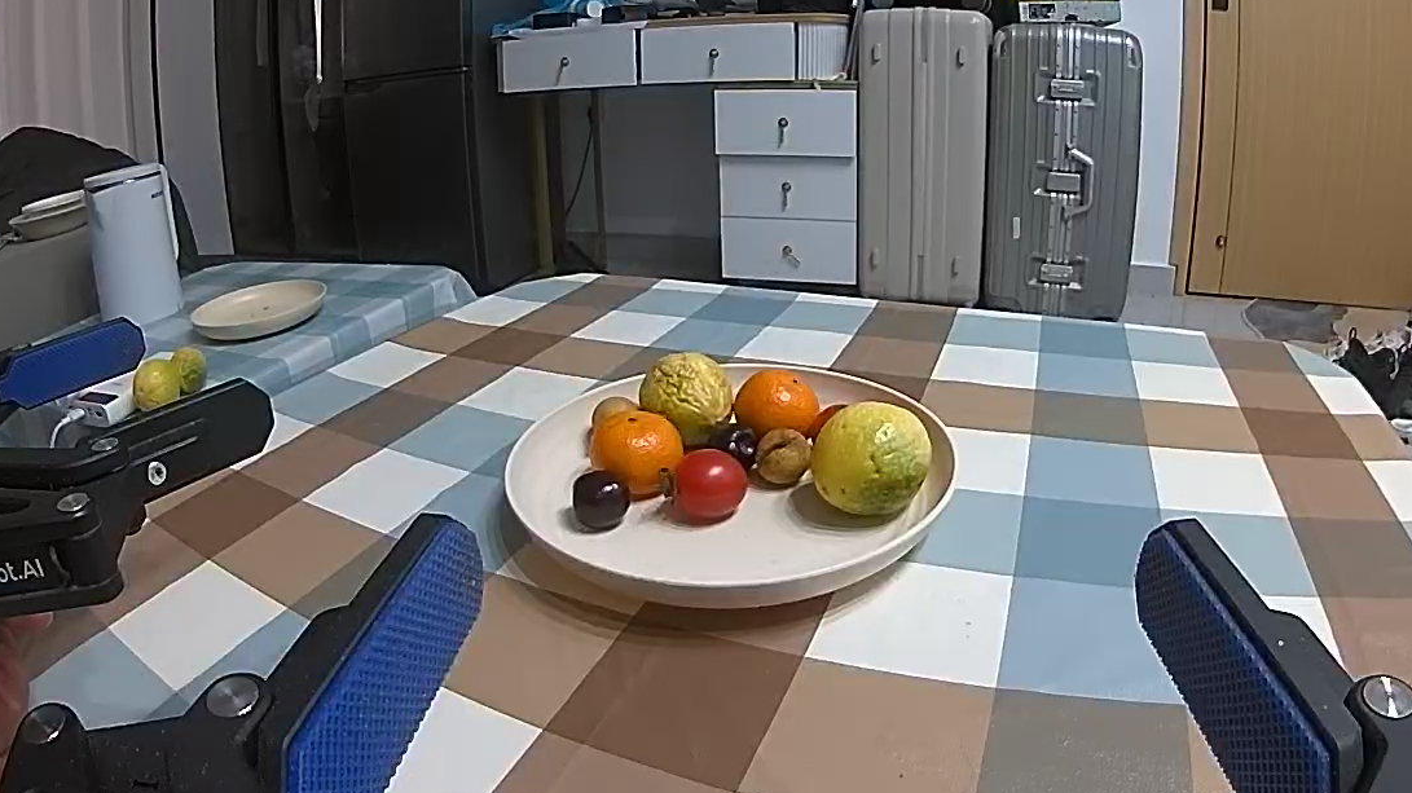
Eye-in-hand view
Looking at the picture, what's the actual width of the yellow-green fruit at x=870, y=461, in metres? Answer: about 0.049 m
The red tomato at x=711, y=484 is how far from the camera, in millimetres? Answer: about 321 mm
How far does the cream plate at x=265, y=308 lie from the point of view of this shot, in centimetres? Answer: about 85.5 cm
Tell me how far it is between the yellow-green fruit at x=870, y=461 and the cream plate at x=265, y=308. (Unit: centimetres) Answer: about 90.8 cm
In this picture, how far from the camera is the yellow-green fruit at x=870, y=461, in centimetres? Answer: about 31.5 cm
